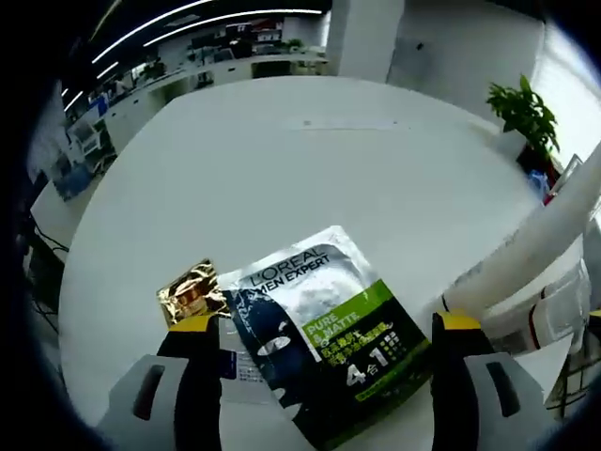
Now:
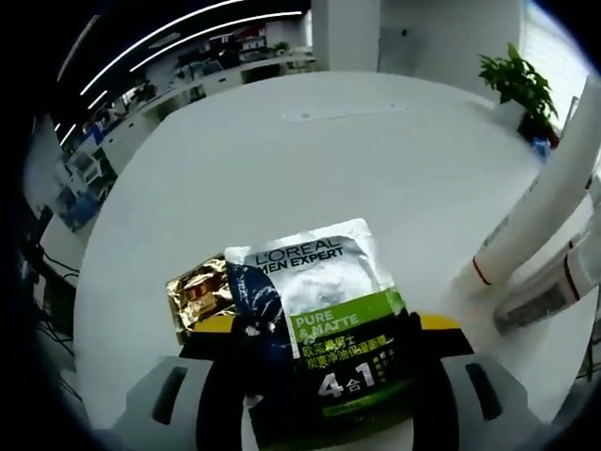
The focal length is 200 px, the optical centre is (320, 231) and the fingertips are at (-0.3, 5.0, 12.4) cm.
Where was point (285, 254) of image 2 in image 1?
[278, 270]
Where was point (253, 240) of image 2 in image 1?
[241, 251]
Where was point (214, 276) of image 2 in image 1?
[203, 281]
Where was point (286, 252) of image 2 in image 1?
[278, 268]
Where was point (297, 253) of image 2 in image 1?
[288, 267]
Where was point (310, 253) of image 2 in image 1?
[300, 265]
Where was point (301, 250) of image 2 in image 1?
[292, 264]
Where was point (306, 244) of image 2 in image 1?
[294, 257]
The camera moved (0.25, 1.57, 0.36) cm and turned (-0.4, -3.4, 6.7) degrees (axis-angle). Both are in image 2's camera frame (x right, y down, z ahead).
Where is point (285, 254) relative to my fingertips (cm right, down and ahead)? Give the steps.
Match in image 1: (278, 270)
Lens distortion: too large to triangulate
Depth ≈ 14.4 cm
Right of the camera = (x - centre x) · depth / focal length = (285 - 320) · 14.4 / 200 = -2.5 cm
Down from the camera = (y - centre y) · depth / focal length = (254 - 231) · 14.4 / 200 = 1.7 cm
From the fingertips = (right, down, depth) - fingertips = (-2.5, 1.7, 14.4) - (-0.3, 5.0, 12.4) = (-2.2, -3.3, 2.0) cm
Between the fingers? no
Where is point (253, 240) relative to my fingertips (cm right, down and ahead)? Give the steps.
Match in image 1: (241, 251)
Lens distortion: too large to triangulate
Depth ≈ 16.1 cm
Right of the camera ≈ -5.7 cm
Down from the camera ≈ 0.7 cm
From the fingertips = (right, down, depth) - fingertips = (-5.7, 0.7, 16.1) - (-0.3, 5.0, 12.4) = (-5.4, -4.3, 3.7) cm
Between the fingers? no
